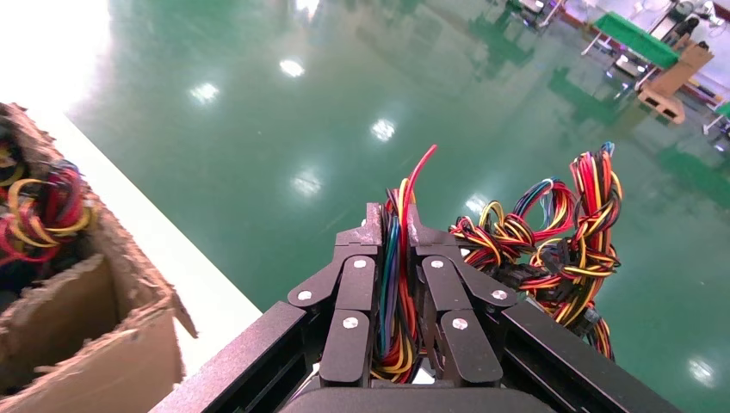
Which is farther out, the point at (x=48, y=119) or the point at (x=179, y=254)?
the point at (x=48, y=119)
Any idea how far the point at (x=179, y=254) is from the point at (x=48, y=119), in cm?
39.8 centimeters
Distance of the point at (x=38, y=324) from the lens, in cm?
31.6 centimeters
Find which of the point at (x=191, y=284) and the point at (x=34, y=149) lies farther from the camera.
the point at (x=191, y=284)
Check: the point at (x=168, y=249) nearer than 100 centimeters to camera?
yes
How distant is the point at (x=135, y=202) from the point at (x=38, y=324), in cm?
35.2 centimeters
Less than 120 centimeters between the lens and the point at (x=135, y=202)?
yes
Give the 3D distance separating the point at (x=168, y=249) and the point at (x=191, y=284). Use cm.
7.3 centimeters
